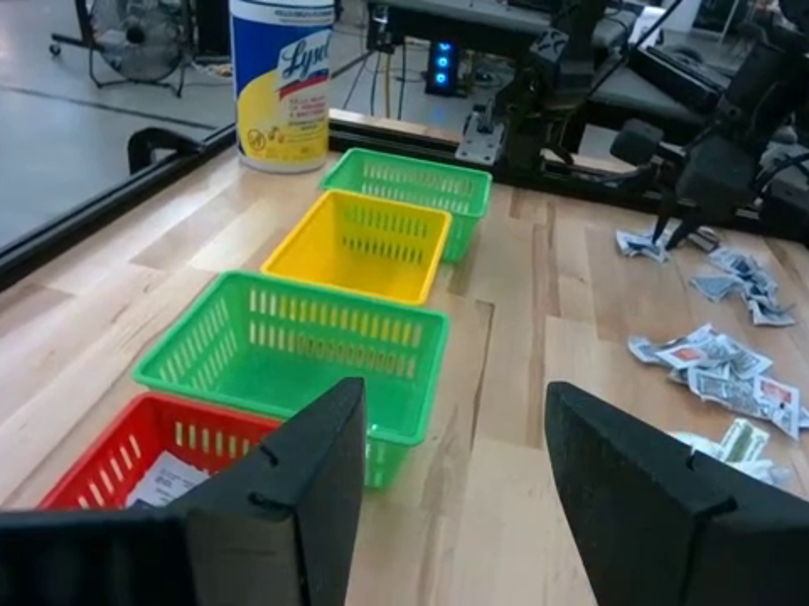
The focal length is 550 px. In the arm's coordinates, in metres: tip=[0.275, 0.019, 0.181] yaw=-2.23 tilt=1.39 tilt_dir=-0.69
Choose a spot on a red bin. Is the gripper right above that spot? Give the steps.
Red bin: at (147, 477)
Where the gripper would land: below the image
Offset right in the image ≈ -0.118 m
Offset up in the image ≈ 0.101 m
Image right, in the arm's axes = (cos(yaw), sin(yaw)) = (cos(-2.23), sin(-2.23)) = (-0.612, -0.790)
Image up, in the arm's axes = (-sin(yaw), cos(yaw)) = (0.790, -0.612)
Move = offset right × image right + offset up × image up = -0.118 × (-0.612, -0.790) + 0.101 × (0.790, -0.612) = (0.152, 0.031) m
Goal = tip + move = (0.275, 0.019) + (0.152, 0.031) = (0.427, 0.050) m
Length of the move = √(0.152² + 0.031²) = 0.155 m
Lined up (within 0.02 m)? 0.155 ≥ 0.02, so no
